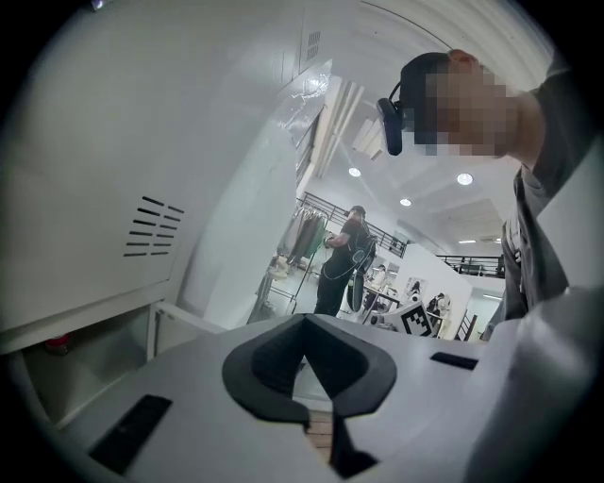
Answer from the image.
(1) Is the surface at 274,212 more in the foreground than the surface at 269,125?
Solution: no
(2) What's the range from the camera to the surface at 338,114? Give it in cm. A rough figure will do.
Solution: 319 cm
(3) What's the camera's distance to the surface at 198,233? Give it in cm. A rough figure will do.
Solution: 20 cm
(4) Using depth, how far is the surface at 274,212 from the surface at 269,125? Give it in cm. A rough figure will do.
Solution: 24 cm
(5) From where the camera is, is the surface at 313,216 the more distant one compared to the surface at 307,354?
Solution: yes
(6) What's the depth to the surface at 296,110? Give it in cm. A rough figure will do.
Solution: 44 cm
